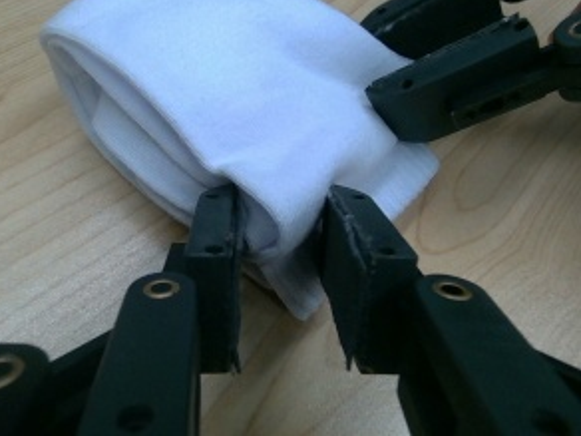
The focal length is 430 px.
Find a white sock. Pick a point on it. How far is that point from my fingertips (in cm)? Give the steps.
Where the fingertips would meet: pixel (278, 222), depth: about 11.2 cm
White sock: pixel (235, 86), depth: about 9.0 cm
Ahead = object depth - fingertip depth = 9.0 - 11.2 = -2.2 cm
Right of the fingertips: about -1.1 cm
Down from the fingertips: about -2.9 cm
Straight-line distance = sqrt(ahead^2 + right^2 + down^2) = sqrt((-2.2)^2 + (-1.1)^2 + (-2.9)^2) = 3.8 cm
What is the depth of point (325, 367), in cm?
10.2
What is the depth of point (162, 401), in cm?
4.7
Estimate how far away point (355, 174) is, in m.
0.10
